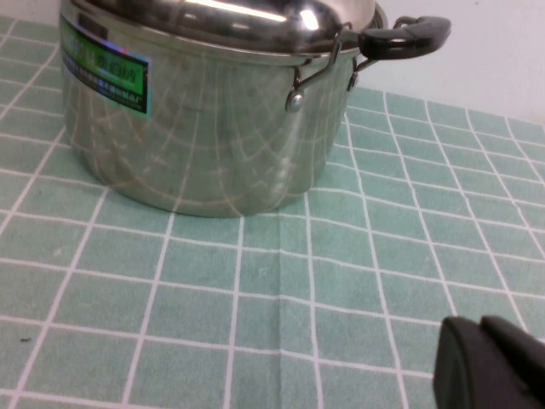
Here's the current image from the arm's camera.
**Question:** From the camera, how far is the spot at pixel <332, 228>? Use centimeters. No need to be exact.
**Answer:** Approximately 39 cm.

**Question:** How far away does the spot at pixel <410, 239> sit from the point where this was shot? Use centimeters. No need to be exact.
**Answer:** Approximately 40 cm.

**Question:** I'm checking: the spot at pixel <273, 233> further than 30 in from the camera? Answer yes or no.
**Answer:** no

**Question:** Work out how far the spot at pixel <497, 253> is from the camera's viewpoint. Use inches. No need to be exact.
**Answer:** Roughly 16 in.

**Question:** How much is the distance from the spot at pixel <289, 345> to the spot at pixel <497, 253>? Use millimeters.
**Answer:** Close to 208 mm.

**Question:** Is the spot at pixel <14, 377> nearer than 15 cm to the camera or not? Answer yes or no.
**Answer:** no

